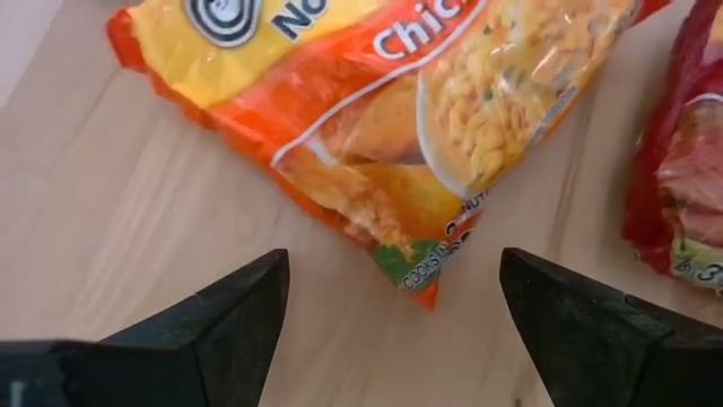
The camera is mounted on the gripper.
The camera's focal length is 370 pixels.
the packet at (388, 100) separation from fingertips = 2 in
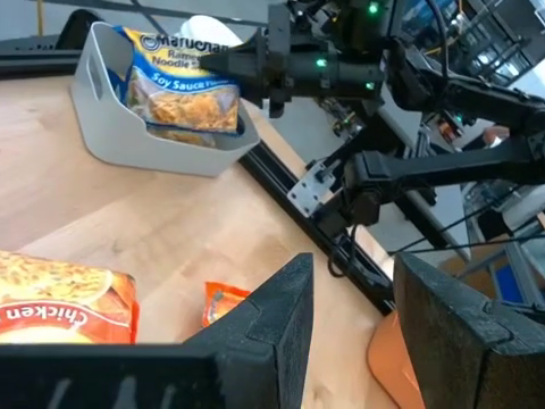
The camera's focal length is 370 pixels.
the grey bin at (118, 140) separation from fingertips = 14 in
